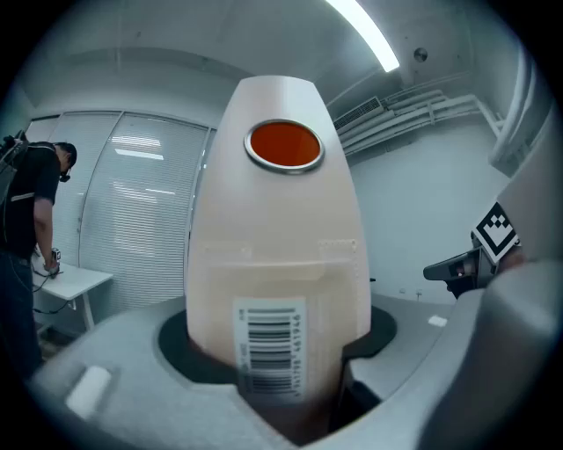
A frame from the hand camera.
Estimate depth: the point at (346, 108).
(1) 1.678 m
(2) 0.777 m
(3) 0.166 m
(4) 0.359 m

1

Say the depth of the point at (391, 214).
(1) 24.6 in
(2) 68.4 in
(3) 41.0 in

2

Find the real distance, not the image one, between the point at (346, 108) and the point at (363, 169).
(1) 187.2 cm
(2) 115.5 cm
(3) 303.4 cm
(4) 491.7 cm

2

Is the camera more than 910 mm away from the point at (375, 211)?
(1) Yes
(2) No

1

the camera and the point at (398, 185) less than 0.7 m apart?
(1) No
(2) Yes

1

